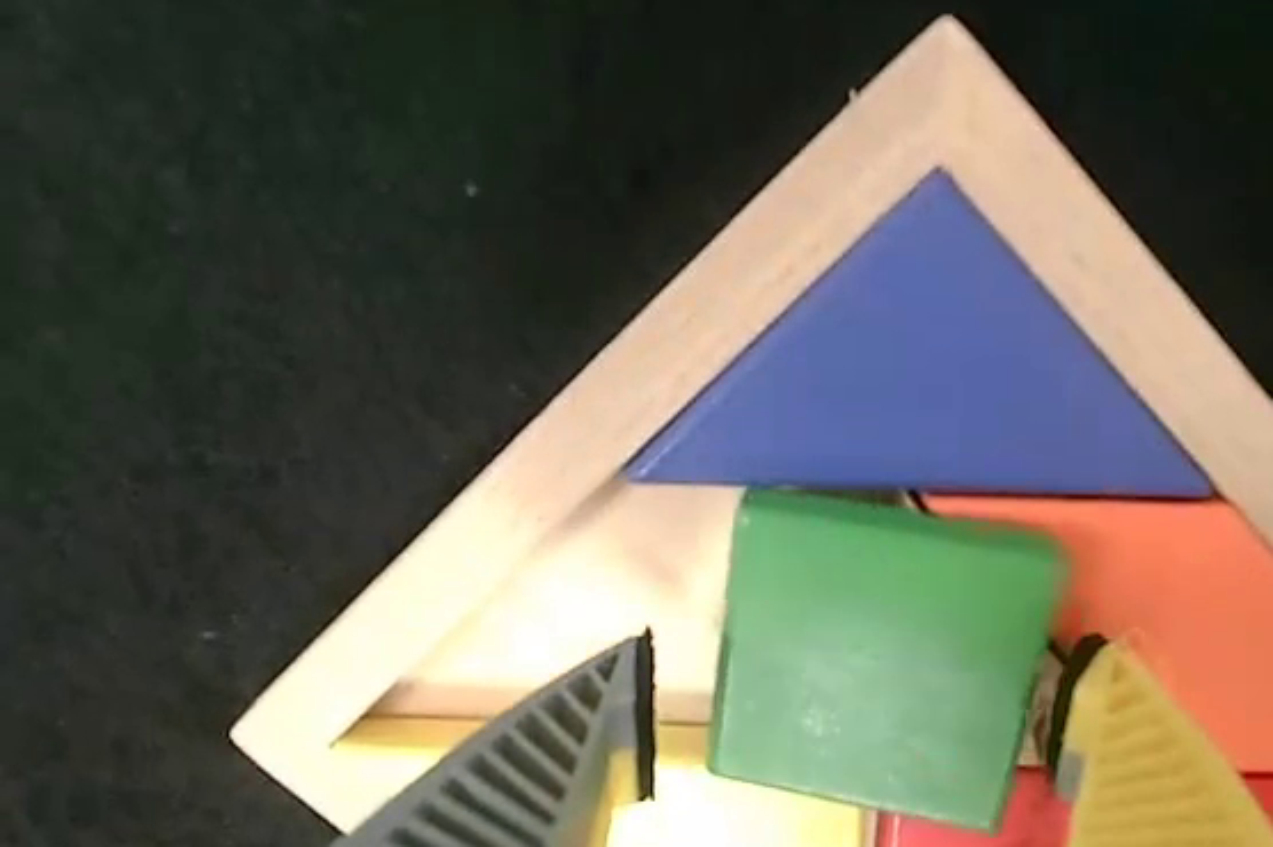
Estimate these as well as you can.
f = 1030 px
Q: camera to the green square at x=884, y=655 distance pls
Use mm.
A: 135 millimeters.
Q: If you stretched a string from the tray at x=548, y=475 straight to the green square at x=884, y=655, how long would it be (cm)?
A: 5.1 centimeters.
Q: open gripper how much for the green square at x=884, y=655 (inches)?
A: 1.6 inches.
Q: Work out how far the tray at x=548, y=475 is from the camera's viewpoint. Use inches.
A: 5.5 inches.
